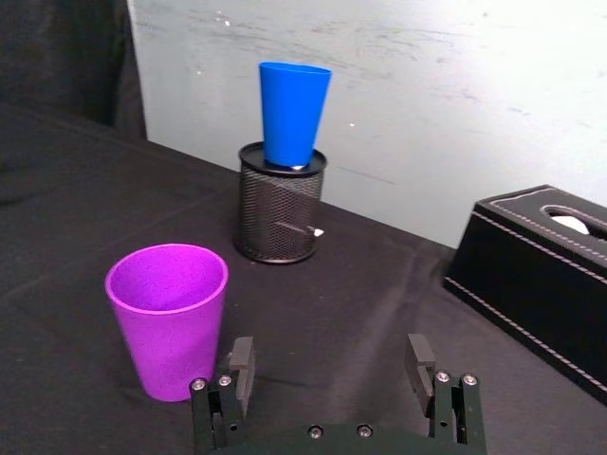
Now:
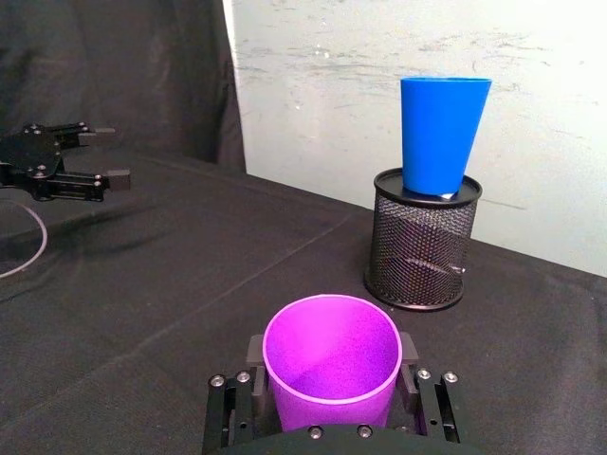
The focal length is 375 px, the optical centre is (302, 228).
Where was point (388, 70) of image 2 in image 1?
[284, 46]
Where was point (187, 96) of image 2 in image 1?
[76, 47]
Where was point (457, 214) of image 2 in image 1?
[307, 183]
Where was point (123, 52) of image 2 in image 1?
out of view
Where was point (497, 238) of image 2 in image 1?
[373, 209]
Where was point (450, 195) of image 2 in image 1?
[300, 167]
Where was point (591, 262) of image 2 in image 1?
[440, 230]
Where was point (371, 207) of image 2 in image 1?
hidden
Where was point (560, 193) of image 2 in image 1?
[420, 172]
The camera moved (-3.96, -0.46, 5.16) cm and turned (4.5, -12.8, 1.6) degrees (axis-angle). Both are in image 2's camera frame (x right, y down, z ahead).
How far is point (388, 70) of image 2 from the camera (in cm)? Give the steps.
In image 1: (284, 46)
Lens distortion: small
Without the rotation = (284, 46) rotated by (-4.5, 12.8, -1.6) degrees = (363, 79)
Disparity in x = 363 − 388 = -25 px
Pixels from centre = 363 − 302 = 61 px
Depth = (focal length × move right − pixels from centre × move ahead) / disparity = (375 × (-3.96) − 61 × 5.16) / (-25) = (-1485 − 314.76) / (-25) = -1799.76 / (-25) = 72.0 cm
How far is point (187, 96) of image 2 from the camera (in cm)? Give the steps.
In image 1: (76, 47)
Lens distortion: small
Without the rotation = (76, 47) rotated by (-4.5, 12.8, -1.6) degrees = (179, 102)
Disparity in x = 179 − 187 = -8 px, too small to triangulate
Estimated depth ≈ 91.9 cm
